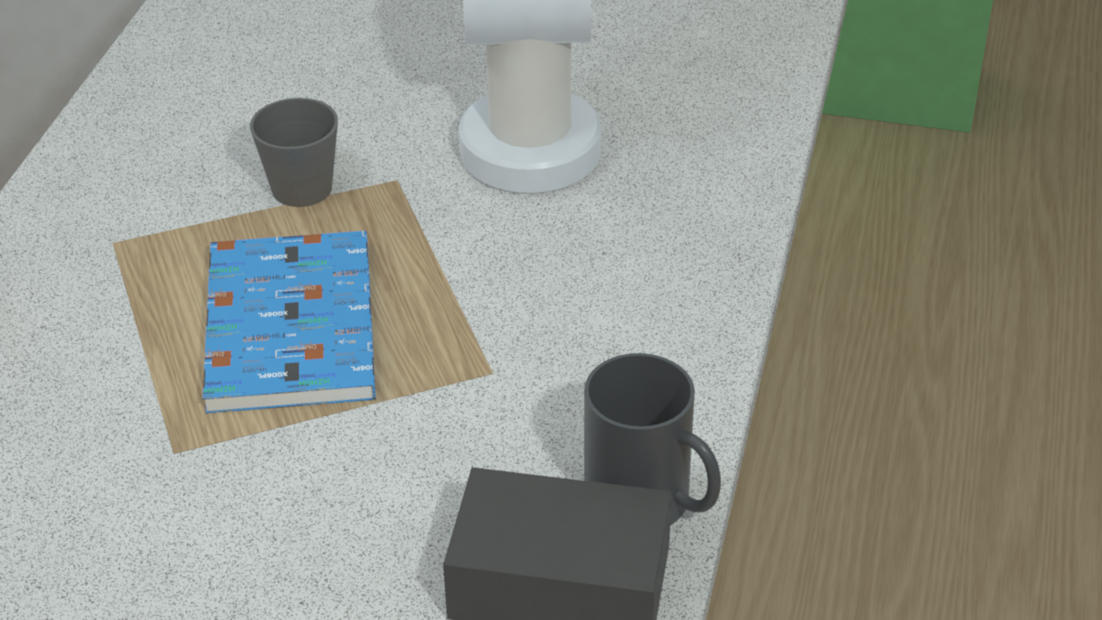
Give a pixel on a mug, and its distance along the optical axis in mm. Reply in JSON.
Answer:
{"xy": [650, 448], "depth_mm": 1355}

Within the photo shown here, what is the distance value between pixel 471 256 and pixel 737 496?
1157 millimetres

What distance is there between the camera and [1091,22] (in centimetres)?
368.0

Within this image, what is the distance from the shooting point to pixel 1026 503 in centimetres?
270.9

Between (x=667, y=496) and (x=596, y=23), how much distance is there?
29.22 inches

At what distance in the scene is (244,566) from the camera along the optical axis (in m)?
1.396

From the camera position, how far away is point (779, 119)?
1.824m

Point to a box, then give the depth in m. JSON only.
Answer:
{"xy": [556, 549], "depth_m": 1.324}

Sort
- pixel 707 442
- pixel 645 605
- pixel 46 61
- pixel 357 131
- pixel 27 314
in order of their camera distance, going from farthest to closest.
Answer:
pixel 46 61, pixel 357 131, pixel 27 314, pixel 707 442, pixel 645 605

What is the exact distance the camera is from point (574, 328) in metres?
1.594

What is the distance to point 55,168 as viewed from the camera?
5.822ft

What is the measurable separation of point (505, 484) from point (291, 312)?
31.2cm

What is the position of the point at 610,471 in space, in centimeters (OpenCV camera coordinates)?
(4.4, 12.0, 138.0)

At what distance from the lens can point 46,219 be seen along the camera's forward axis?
5.627ft

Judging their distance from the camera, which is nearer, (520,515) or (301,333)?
(520,515)

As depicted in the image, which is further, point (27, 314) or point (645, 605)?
point (27, 314)

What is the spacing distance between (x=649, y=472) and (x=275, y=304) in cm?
40.2

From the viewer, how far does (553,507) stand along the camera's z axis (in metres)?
1.355

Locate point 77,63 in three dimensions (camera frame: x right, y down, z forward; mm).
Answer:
(-737, -384, 2887)
